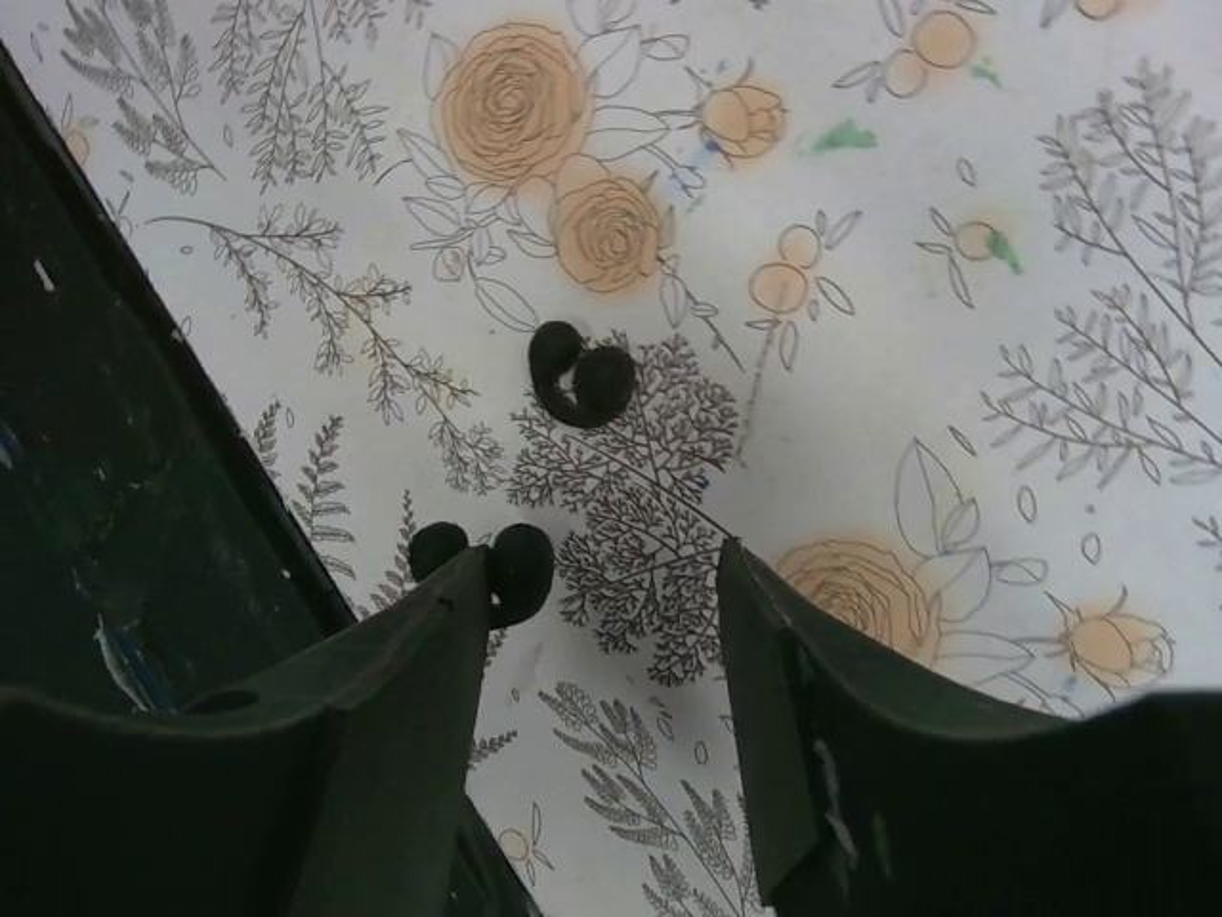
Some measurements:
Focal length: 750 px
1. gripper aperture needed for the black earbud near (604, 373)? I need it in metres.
roughly 0.025 m
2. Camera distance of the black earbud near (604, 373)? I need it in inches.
roughly 6.7 in
